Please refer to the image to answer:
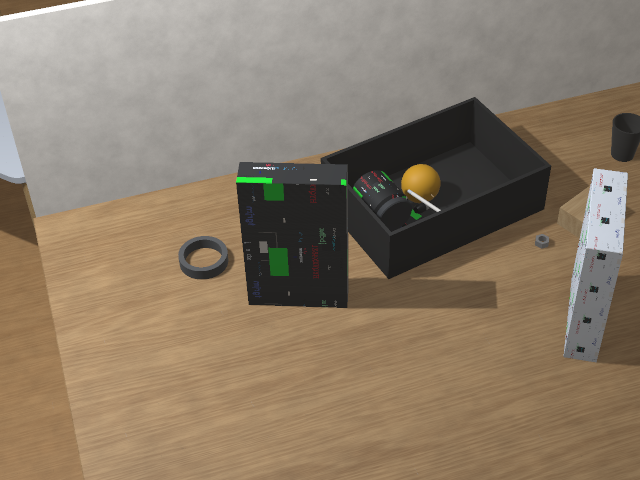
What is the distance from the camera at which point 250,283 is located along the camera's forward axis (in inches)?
82.59

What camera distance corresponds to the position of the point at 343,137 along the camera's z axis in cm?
286.9

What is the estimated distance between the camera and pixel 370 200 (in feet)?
7.145

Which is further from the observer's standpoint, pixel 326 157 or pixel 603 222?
pixel 326 157

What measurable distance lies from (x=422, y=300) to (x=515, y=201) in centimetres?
29.1

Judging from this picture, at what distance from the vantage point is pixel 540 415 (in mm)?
1947

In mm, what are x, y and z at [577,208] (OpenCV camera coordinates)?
(517, -63, 2243)

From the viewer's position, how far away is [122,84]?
100.39 inches

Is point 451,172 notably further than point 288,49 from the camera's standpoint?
No

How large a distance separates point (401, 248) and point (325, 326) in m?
0.210

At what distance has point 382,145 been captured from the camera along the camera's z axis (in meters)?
2.317

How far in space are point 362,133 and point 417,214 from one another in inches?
26.67

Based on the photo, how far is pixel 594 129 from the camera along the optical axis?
8.152 feet

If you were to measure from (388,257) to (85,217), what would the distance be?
65.0cm

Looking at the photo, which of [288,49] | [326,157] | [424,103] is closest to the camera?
[326,157]

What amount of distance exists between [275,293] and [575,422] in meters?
0.596

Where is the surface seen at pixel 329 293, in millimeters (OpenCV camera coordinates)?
(18, 101, 2104)

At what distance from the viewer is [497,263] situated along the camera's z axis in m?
2.204

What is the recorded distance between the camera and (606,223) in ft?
6.141

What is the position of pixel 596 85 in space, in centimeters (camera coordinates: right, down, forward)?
(74.7, -41.7, 302.0)

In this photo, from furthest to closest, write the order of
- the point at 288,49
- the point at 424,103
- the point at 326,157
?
the point at 424,103
the point at 288,49
the point at 326,157

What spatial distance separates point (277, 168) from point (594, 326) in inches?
24.39

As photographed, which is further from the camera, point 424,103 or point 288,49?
point 424,103
